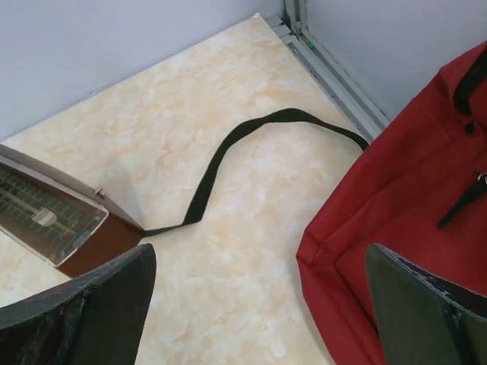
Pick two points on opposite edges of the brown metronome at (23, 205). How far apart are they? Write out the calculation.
Real span ≈ 7.6 cm
Endpoints: (5, 233), (52, 166)
Span in the image = √((52 − 5)² + (233 − 166)²) = 82 px
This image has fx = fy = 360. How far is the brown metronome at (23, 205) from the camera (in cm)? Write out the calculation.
Depth = focal length × real span / span in the image = 360 × 7.6 / 82 = 33.4 cm
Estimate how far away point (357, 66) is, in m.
0.505
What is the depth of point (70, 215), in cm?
35.4
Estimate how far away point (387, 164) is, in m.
0.333
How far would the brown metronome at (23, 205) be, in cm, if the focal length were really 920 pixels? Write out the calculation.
Depth = focal length × real span / span in the image = 920 × 7.6 / 82 = 85.3 cm
